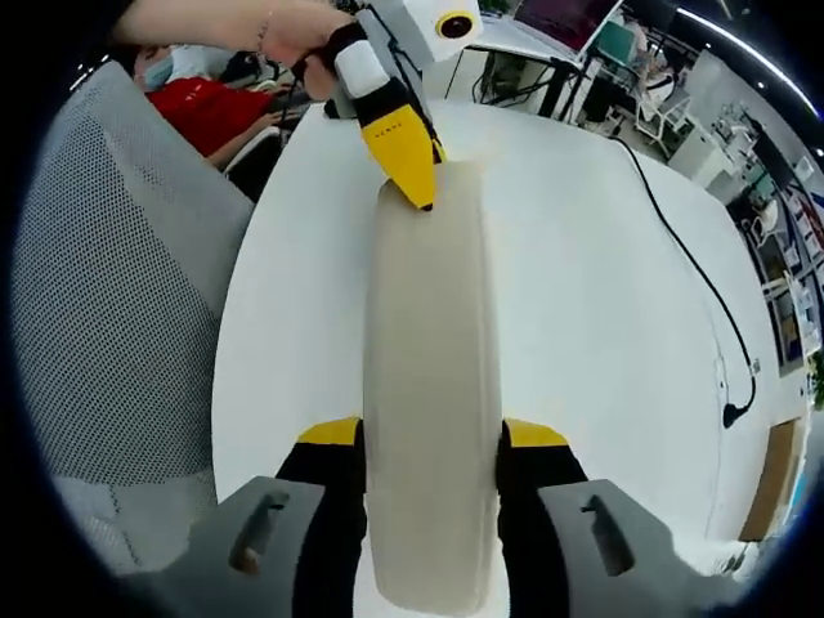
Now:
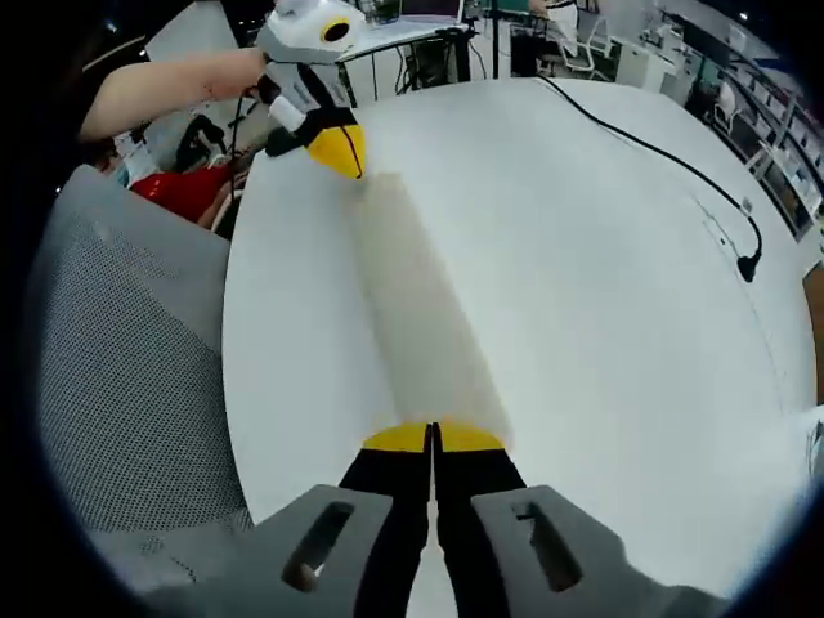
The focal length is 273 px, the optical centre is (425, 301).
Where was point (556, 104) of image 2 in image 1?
[631, 182]
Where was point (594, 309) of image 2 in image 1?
[598, 422]
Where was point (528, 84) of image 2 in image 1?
[610, 146]
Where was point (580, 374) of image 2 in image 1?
hidden
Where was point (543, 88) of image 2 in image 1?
[625, 159]
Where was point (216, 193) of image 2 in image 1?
[253, 122]
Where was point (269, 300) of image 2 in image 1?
[287, 301]
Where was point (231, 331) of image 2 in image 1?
[233, 317]
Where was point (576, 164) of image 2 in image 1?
[632, 263]
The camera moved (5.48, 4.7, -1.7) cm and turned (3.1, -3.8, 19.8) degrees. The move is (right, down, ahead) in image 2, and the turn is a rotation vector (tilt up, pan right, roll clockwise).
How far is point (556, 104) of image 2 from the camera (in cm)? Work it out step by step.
Same point in image 1: (631, 182)
Lens distortion: too large to triangulate
Depth ~ 33.5 cm
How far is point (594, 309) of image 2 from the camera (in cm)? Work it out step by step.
Same point in image 1: (598, 422)
Lens distortion: too large to triangulate
Depth ~ 18.1 cm
